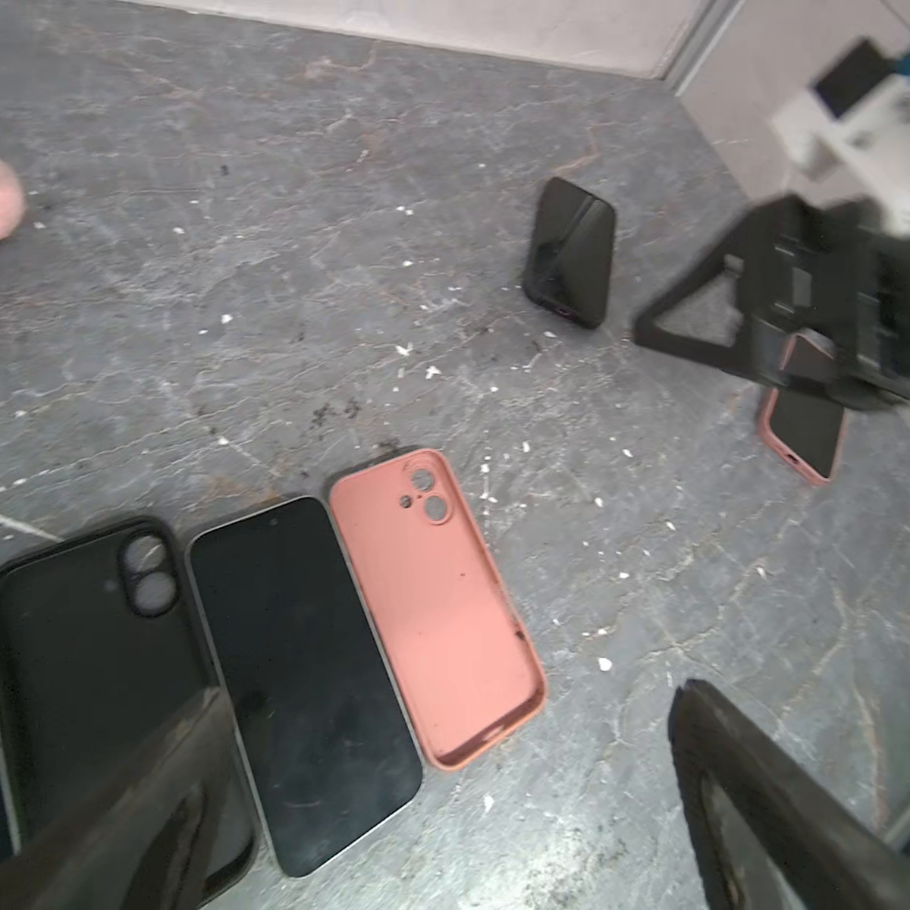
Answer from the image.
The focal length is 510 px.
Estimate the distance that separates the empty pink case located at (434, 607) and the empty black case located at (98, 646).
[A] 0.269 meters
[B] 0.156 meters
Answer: [B]
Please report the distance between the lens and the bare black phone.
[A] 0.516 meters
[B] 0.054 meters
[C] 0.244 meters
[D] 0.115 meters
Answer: [C]
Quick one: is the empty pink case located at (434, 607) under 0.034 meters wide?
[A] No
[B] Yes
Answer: [A]
